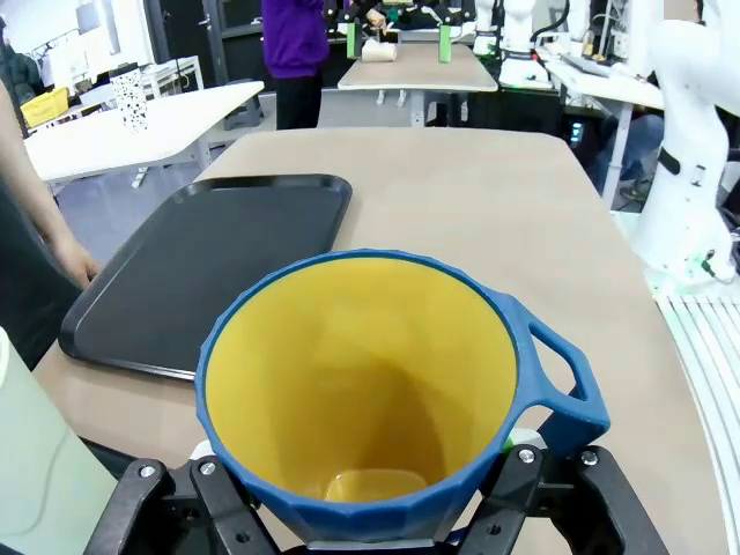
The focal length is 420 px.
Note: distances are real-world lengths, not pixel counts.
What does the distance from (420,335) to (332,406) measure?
46 mm

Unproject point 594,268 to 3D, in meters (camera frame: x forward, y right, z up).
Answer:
(0.386, 0.231, 0.017)

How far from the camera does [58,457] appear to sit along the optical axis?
134mm

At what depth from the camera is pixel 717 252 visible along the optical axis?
1.703 feet

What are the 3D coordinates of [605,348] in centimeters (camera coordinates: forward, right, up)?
(30.6, 19.6, -5.2)

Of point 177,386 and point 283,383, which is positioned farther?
point 177,386

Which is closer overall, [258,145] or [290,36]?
[258,145]

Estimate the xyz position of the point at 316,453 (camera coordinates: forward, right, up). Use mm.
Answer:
(158, -21, -67)

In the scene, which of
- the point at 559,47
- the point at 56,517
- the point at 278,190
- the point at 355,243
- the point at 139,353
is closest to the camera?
the point at 56,517

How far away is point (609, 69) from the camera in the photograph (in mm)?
1718

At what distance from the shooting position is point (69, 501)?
0.13m

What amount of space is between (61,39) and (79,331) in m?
5.90

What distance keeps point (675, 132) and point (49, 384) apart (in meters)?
0.83

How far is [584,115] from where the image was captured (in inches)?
82.62

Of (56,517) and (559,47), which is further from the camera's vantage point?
(559,47)

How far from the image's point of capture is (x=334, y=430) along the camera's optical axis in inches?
6.30

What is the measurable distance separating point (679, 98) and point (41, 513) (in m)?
0.76

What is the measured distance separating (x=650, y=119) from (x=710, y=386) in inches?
73.55

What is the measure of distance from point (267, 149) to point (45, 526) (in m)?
0.66

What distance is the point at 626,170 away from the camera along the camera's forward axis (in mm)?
1932

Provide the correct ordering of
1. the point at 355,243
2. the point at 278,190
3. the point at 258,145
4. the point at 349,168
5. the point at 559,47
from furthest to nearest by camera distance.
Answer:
the point at 559,47 → the point at 258,145 → the point at 349,168 → the point at 278,190 → the point at 355,243

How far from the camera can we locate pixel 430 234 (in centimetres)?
44.4

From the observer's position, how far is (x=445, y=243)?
0.43 meters
